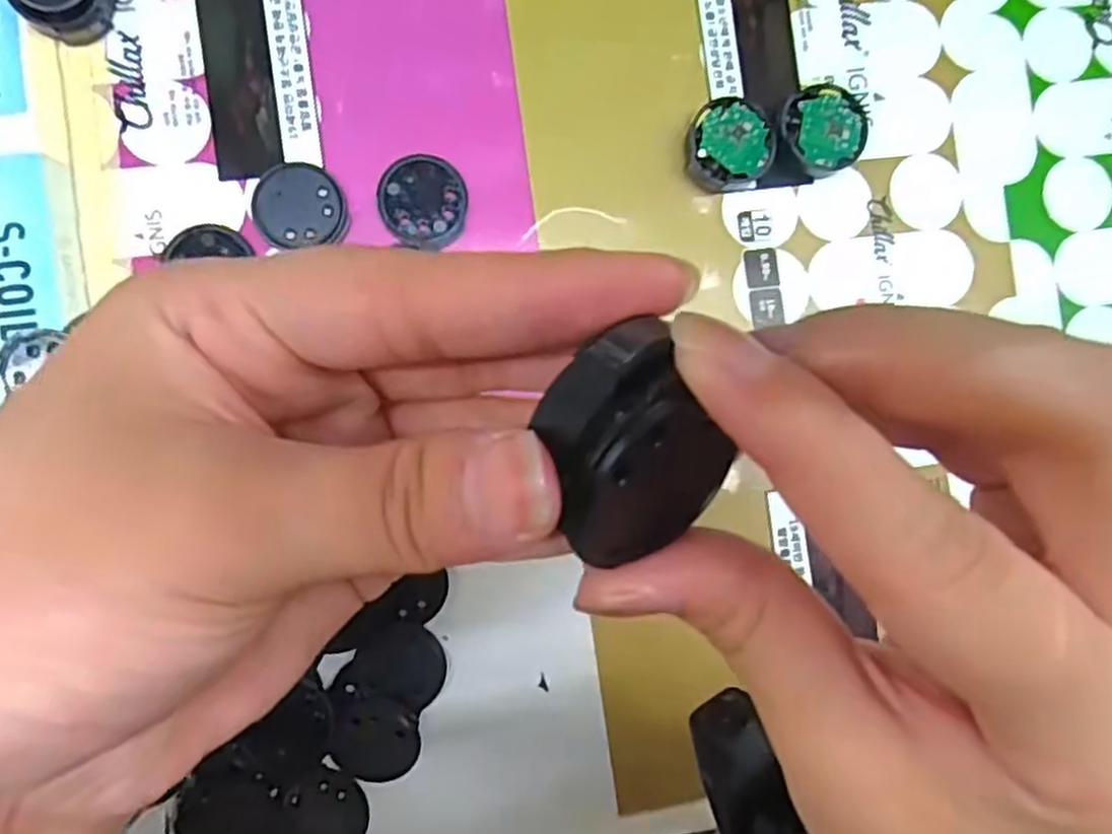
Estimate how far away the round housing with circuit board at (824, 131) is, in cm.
26.5
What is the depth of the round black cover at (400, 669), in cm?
24.4
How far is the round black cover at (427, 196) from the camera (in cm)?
25.1
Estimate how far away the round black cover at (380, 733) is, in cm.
24.0
